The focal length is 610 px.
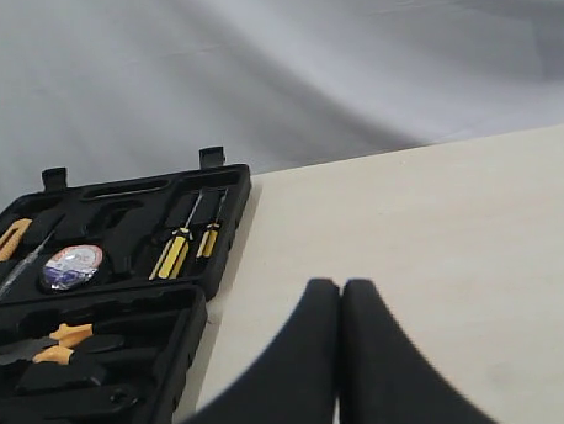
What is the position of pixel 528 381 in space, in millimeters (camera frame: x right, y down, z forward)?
(150, 103, 369)

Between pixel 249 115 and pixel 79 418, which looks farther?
pixel 249 115

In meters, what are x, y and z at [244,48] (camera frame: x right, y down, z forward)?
(-0.058, -0.251, 0.925)

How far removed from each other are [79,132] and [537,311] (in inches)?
34.25

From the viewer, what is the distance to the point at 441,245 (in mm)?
512

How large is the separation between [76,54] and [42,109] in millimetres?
128

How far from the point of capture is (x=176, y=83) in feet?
3.23

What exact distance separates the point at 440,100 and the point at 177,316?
0.59 metres

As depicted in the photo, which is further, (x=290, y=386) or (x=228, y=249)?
(x=228, y=249)

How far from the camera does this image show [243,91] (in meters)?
0.96

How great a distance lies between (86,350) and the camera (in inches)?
18.18

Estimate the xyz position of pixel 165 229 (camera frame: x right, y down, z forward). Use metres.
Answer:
(-0.113, 0.017, 0.605)

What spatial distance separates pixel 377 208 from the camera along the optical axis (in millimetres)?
591

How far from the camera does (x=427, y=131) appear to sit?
36.54 inches

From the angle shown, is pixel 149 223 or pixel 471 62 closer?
pixel 149 223

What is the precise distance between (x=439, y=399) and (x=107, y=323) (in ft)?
1.44

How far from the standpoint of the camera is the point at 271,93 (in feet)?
3.12

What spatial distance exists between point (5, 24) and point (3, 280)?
0.60 m

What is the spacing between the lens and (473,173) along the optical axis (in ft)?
2.01

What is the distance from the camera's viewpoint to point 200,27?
0.93 meters

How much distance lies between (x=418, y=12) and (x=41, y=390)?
2.218ft

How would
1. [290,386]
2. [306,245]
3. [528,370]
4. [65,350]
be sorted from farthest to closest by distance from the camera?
[306,245]
[65,350]
[528,370]
[290,386]

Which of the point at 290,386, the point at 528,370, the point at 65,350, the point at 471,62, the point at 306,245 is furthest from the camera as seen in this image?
the point at 471,62
